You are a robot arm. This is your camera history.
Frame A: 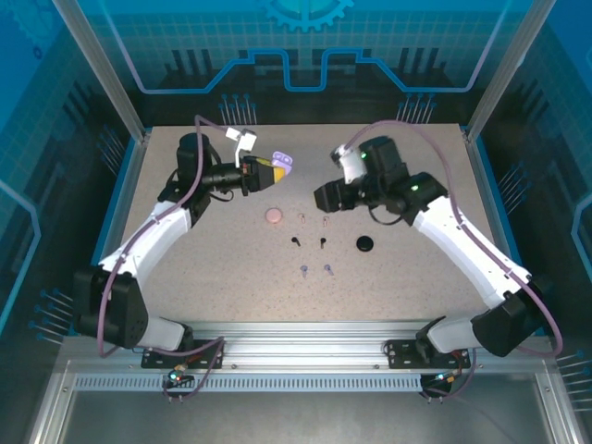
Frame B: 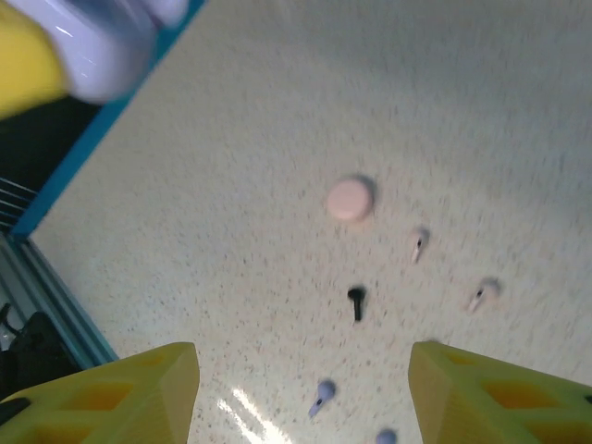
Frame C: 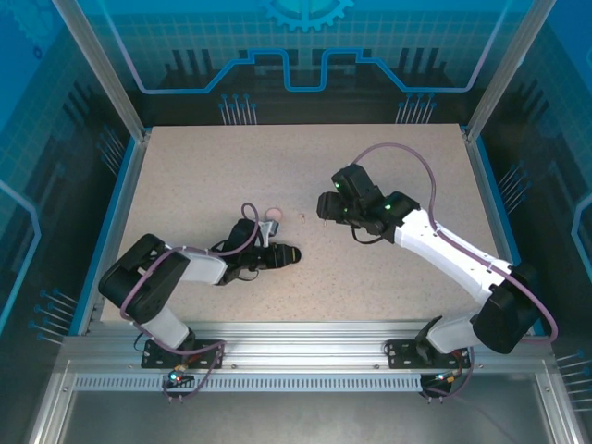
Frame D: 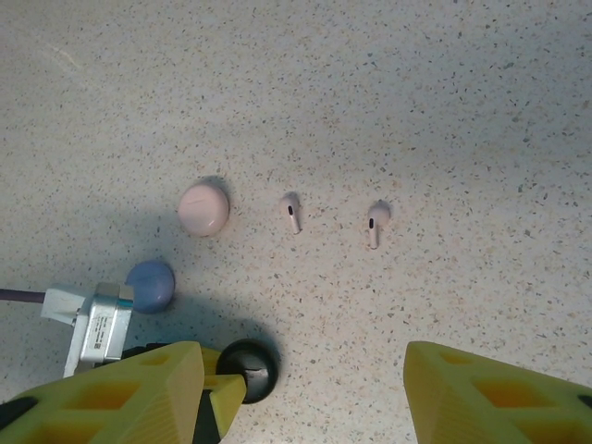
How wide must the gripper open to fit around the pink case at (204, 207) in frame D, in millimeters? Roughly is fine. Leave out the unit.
49
